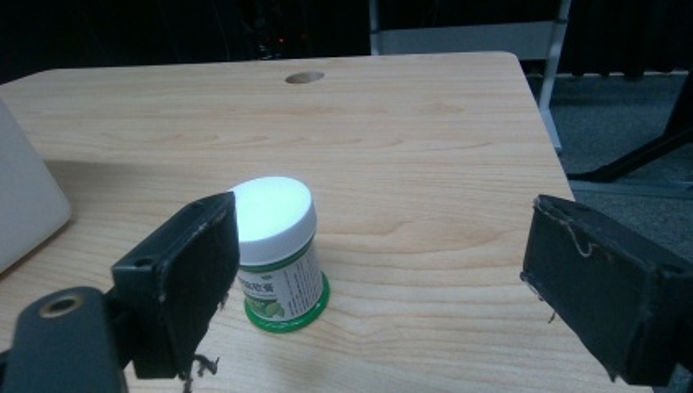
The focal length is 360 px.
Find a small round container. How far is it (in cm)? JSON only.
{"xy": [281, 279], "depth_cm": 13.4}
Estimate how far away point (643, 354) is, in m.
0.06
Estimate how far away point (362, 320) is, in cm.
15.2
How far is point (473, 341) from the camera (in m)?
0.14
